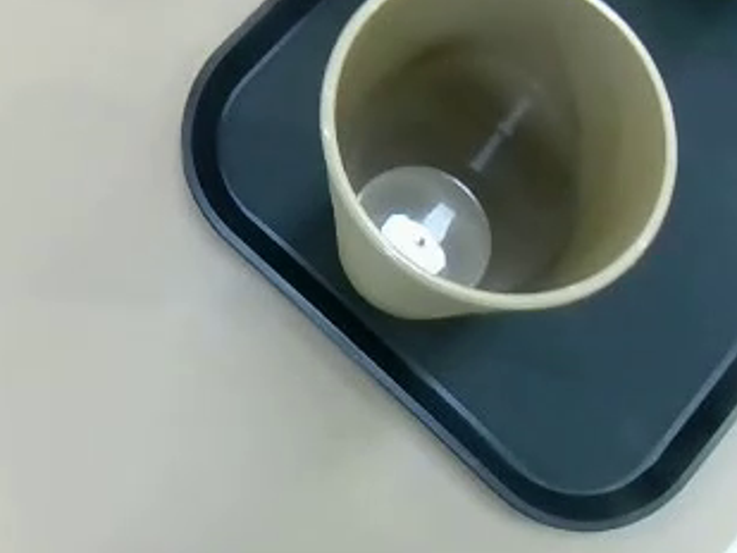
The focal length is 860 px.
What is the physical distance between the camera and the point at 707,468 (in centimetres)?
34.8

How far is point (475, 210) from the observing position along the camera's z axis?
1.128 feet

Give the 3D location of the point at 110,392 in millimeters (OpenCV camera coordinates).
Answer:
(-99, 44, 320)

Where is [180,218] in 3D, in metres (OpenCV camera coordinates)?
(-0.073, -0.024, 0.332)

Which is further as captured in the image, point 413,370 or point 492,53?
point 413,370

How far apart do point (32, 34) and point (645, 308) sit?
0.28 m

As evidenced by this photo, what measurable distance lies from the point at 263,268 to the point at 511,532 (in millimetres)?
143

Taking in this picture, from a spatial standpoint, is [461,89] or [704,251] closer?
[461,89]

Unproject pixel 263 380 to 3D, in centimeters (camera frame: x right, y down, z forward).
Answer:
(-4.0, 4.0, 32.8)

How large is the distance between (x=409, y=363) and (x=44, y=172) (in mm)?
163

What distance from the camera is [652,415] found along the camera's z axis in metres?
0.35

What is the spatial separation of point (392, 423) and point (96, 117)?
6.66 inches

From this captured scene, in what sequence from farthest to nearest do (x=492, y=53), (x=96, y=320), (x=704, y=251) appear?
(x=704, y=251) > (x=96, y=320) > (x=492, y=53)

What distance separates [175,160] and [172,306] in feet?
0.19

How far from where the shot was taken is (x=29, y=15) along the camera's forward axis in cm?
33.7

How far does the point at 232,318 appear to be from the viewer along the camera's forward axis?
1.082 ft

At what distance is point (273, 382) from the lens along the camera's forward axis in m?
0.33

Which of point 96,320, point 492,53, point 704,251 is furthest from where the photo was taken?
point 704,251

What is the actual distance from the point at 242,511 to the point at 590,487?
0.464 ft

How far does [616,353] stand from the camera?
0.35 meters

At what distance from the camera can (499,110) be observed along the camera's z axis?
1.022ft

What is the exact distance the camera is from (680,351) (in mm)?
355

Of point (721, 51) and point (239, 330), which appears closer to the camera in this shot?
point (239, 330)
